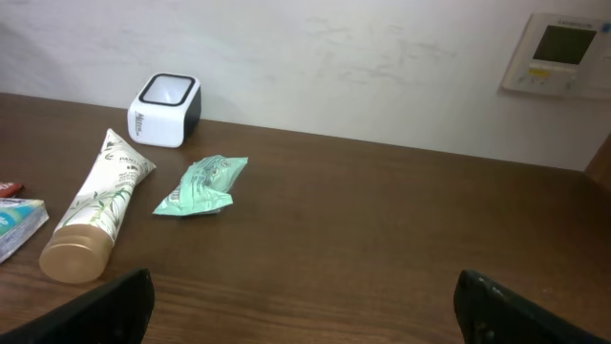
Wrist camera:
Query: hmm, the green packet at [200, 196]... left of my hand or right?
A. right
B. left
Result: B
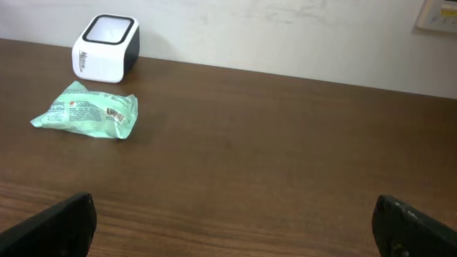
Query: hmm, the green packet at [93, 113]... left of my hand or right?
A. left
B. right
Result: A
